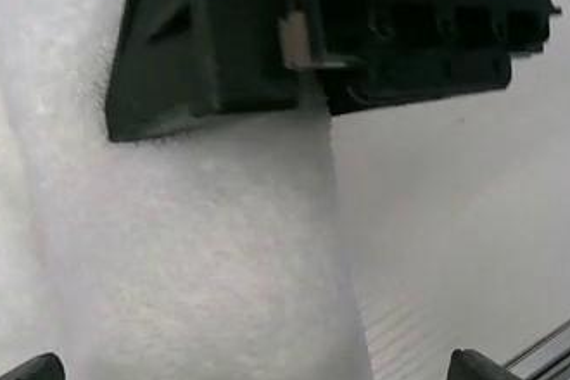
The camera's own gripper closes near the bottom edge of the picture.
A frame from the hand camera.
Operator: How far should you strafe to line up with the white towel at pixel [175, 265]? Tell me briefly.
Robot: From here, 0.9 inches to the left.
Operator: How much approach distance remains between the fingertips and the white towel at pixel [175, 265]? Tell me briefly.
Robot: 1.2 inches forward.
